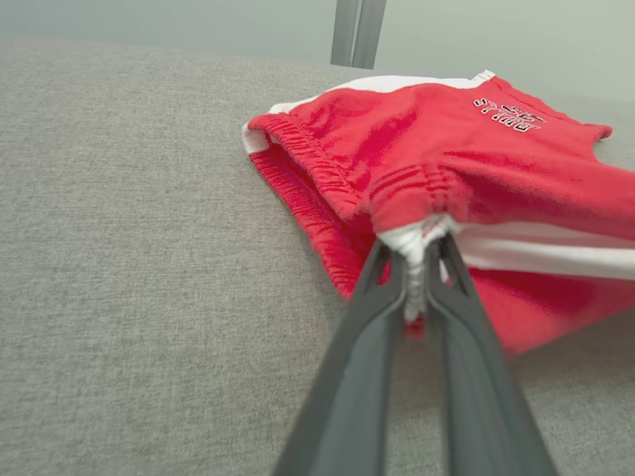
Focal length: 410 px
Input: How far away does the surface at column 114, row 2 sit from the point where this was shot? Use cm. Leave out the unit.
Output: 60.9
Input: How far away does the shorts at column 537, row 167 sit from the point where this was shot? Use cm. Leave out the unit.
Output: 11.0
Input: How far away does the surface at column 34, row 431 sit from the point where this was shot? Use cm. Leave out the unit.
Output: 14.9
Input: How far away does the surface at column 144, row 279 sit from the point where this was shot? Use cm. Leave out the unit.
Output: 18.8
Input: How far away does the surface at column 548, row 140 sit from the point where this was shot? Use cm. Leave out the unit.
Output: 29.4
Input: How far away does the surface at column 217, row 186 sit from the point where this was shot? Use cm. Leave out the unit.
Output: 23.1
